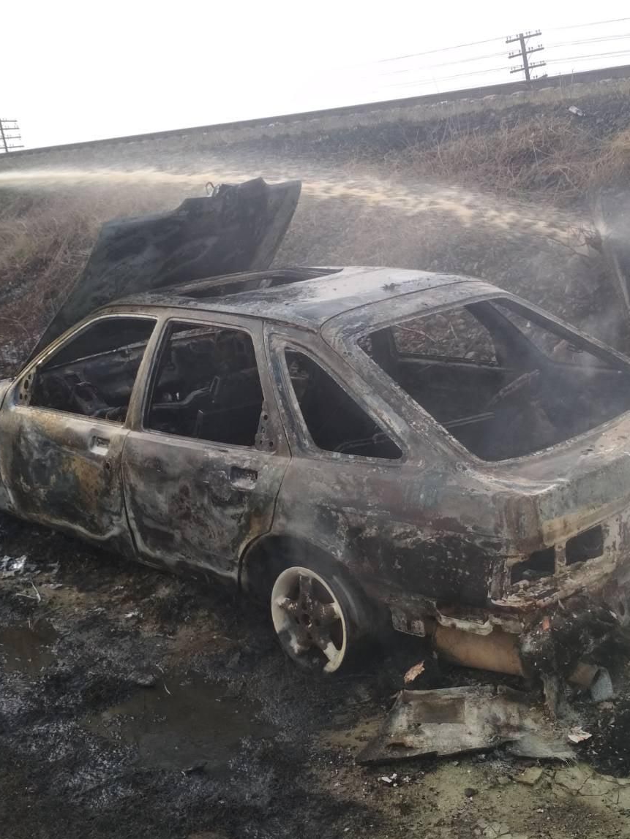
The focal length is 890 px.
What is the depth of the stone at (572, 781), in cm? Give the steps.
Endpoints: (556, 770), (583, 787)
Physical size: about 10.4 cm
Size in the image = sqrt((583 - 556)^2 + (787 - 770)^2) = 32 px
Distance from the camera = focal length * physical size / size in the image = 890 * 10.4 / 32 = 289.2 cm
